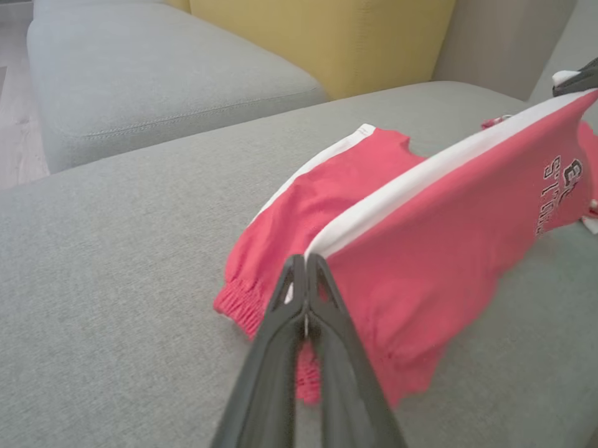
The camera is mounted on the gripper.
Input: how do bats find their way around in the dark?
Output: most bats use echolocation, making high-pitched calls and listening for the echoes.
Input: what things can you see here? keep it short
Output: gripper, red and white garment, grey sofa, yellow cushion
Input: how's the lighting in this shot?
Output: soft and fairly even
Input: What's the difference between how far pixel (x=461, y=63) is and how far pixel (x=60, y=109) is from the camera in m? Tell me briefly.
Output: By about 0.250m.
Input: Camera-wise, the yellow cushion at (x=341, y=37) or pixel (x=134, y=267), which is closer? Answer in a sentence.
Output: Pixel (x=134, y=267) is closest.
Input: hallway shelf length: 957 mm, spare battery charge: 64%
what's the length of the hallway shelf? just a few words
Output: 957 mm
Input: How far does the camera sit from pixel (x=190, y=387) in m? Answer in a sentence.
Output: It's 0.177m away.
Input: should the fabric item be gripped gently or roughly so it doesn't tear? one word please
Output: gently
